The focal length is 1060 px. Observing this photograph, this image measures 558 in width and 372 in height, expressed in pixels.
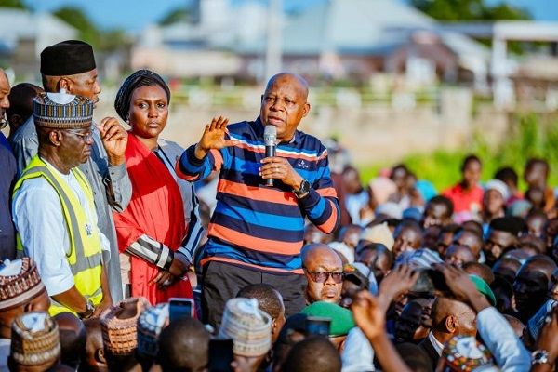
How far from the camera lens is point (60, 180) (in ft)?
16.7

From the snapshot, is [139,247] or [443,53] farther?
[443,53]

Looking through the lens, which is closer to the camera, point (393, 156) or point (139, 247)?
point (139, 247)

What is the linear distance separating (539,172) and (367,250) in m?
5.51

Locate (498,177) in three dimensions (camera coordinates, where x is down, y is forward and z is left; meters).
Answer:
(-0.11, 13.12, -2.73)

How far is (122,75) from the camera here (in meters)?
30.2

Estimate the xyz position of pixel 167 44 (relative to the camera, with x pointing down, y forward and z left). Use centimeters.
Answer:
(-792, 5891, 620)

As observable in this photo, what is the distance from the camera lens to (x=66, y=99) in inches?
199

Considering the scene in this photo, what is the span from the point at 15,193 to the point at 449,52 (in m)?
38.5

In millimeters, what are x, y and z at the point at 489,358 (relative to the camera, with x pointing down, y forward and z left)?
(685, 4188, -836)

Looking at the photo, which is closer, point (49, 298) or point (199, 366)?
point (199, 366)

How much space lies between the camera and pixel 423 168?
78.4 ft

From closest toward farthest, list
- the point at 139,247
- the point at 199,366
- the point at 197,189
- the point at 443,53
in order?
the point at 199,366
the point at 139,247
the point at 197,189
the point at 443,53

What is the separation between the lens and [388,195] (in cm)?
1201

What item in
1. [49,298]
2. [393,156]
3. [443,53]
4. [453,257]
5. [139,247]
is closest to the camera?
[49,298]

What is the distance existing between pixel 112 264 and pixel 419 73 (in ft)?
120

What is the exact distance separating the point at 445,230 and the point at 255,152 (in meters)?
3.86

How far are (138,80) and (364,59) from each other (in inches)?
1497

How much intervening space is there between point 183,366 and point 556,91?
27.0m

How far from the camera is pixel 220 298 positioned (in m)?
5.48

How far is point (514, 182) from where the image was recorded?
42.6 ft

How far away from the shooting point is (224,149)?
552cm

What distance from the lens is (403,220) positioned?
9180mm
